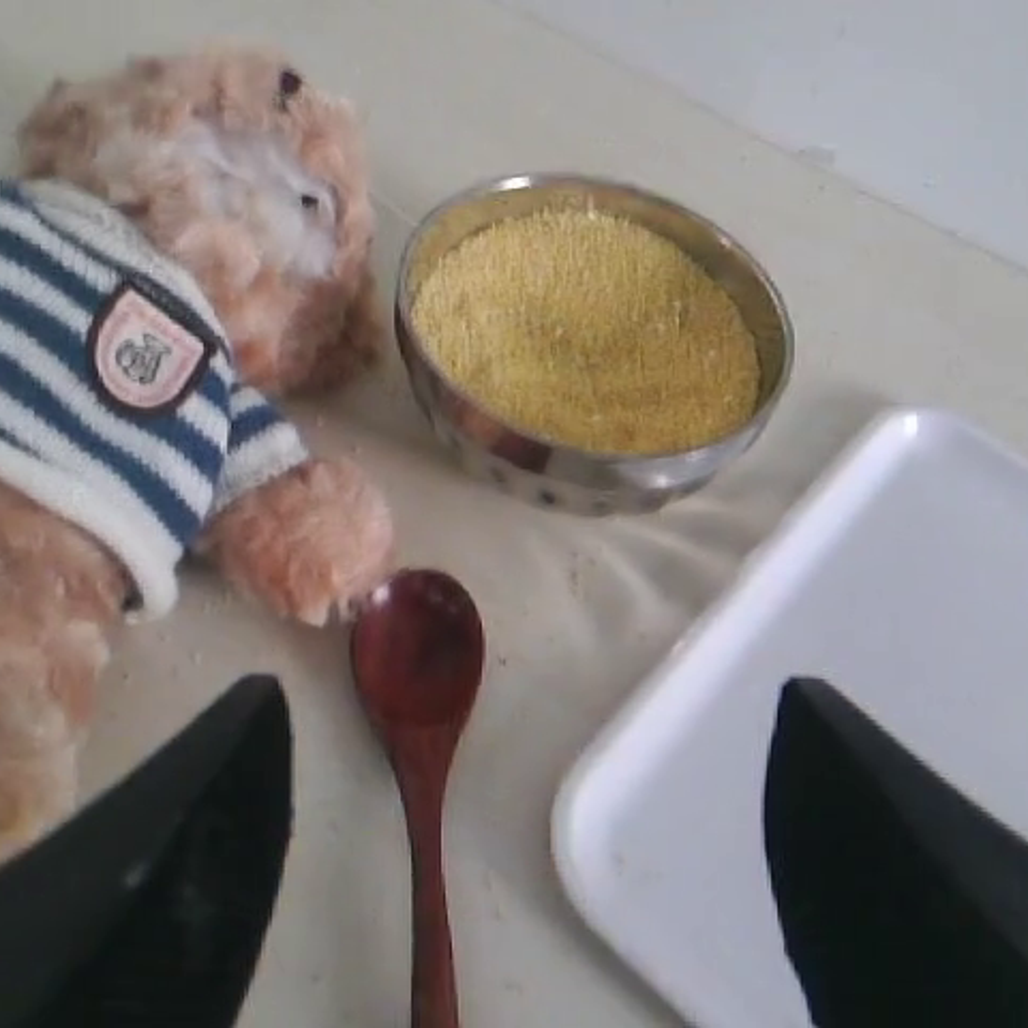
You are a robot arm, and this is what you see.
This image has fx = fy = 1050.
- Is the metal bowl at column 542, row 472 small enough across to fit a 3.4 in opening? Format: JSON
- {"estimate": false}
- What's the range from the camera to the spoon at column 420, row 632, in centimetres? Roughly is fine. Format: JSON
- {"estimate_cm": 33}
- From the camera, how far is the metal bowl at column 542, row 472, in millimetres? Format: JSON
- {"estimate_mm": 329}
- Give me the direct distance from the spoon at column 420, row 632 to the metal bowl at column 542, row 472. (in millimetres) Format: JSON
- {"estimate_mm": 63}
